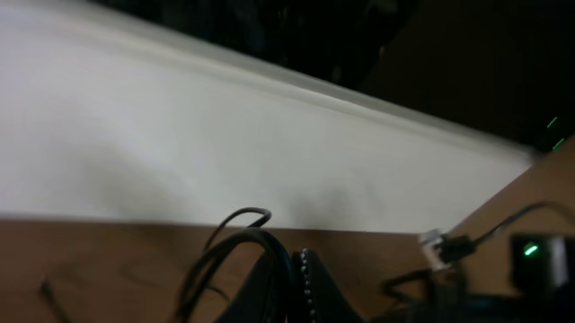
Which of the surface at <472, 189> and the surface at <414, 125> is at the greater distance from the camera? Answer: The surface at <472, 189>
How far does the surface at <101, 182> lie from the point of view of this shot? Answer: About 49.5 centimetres
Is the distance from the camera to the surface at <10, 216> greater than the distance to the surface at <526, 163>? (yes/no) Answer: No
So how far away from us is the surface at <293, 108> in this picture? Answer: About 48.6 centimetres
